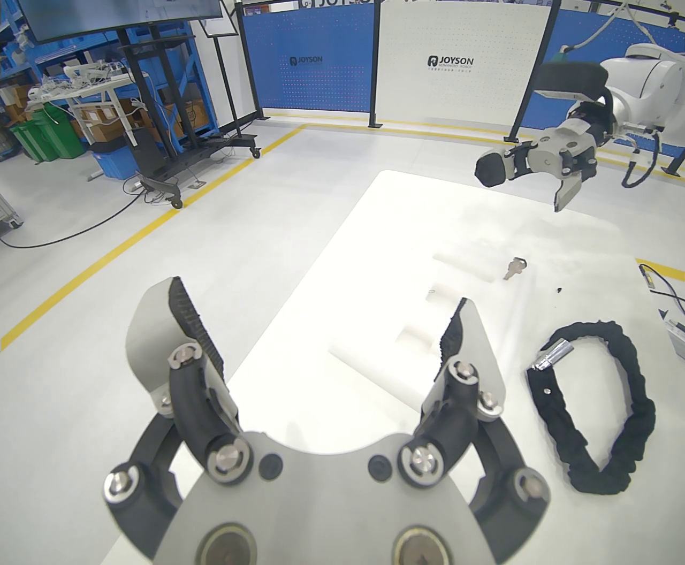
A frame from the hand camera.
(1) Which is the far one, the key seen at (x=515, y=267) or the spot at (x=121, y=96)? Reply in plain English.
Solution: The spot at (x=121, y=96) is further.
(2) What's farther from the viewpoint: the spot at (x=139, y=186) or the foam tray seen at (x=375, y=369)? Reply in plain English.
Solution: The spot at (x=139, y=186) is deeper.
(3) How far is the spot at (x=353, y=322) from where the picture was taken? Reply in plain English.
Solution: Around 0.346 m.
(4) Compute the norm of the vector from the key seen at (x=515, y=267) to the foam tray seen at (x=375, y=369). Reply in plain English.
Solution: I'd say 0.292 m.
